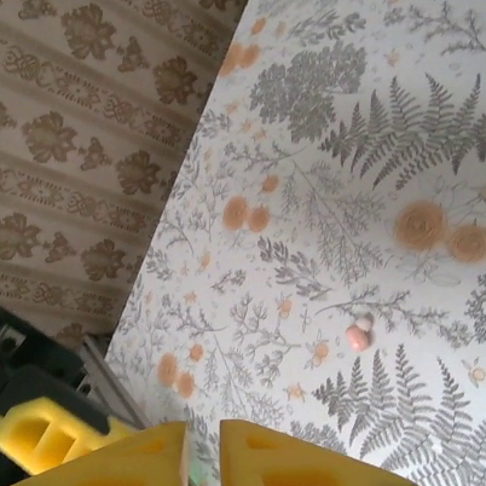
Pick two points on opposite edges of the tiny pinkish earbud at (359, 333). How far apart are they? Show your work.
Physical size ≈ 2.6 cm
Edge pixels: (359, 318), (359, 351)
Size in the image = 351 - 318 = 33 px
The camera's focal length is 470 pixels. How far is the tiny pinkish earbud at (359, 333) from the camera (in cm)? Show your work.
Distance from the camera = focal length · physical size / size in the image = 470 · 2.6 / 33 = 37.0 cm
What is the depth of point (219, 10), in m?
0.673
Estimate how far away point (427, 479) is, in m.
0.318
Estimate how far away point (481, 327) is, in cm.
31.4
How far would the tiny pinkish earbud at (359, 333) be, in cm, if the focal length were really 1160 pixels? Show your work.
Distance from the camera = focal length · physical size / size in the image = 1160 · 2.6 / 33 = 91.4 cm
